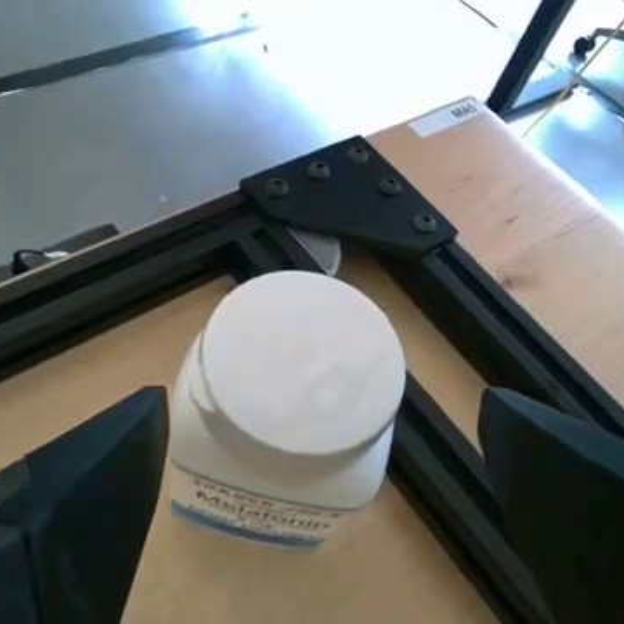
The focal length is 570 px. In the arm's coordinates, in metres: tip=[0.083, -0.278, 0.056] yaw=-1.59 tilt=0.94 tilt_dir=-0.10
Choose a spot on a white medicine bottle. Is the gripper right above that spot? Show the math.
White medicine bottle: at (292, 416)
Spot straight below the gripper: (339, 408)
Gap right in the picture: about -0.010 m
Gap up in the picture: about -0.005 m
Picture right, in the arm's axes = (cos(yaw), sin(yaw)) = (cos(-1.59), sin(-1.59)) = (-0.019, -1.000)
Picture up, in the arm's axes = (-sin(yaw), cos(yaw)) = (1.000, -0.019)
Move = gap right * picture right + gap up * picture up = -0.010 * (-0.019, -1.000) + (-0.005) * (1.000, -0.019) = (-0.005, 0.010) m
Target = tip + move = (0.083, -0.278) + (-0.005, 0.010) = (0.078, -0.268) m
Distance to move = sqrt((-0.005)^2 + 0.010^2) = 0.011 m
Lined up (within 0.02 m)? 0.011 < 0.02, so yes
